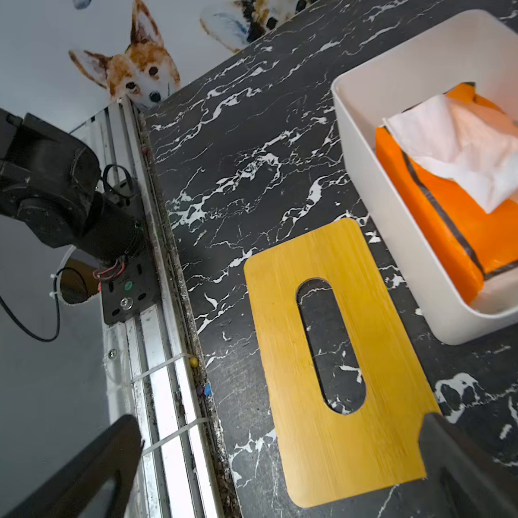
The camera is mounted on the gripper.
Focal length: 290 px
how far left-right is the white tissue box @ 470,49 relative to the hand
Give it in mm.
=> 155 mm to the right
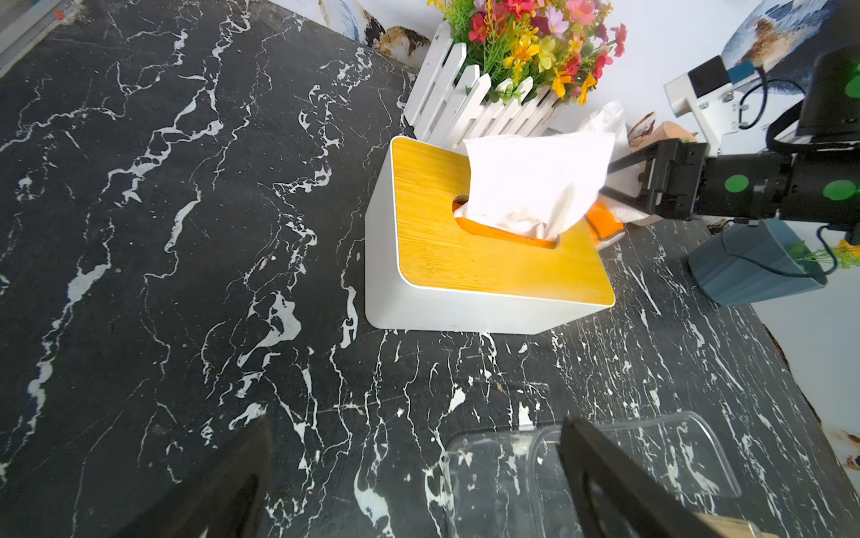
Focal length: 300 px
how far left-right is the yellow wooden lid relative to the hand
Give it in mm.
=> 20 mm to the right
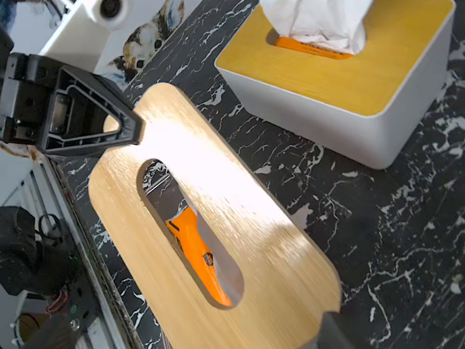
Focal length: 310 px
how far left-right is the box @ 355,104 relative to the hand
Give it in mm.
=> 134 mm to the right
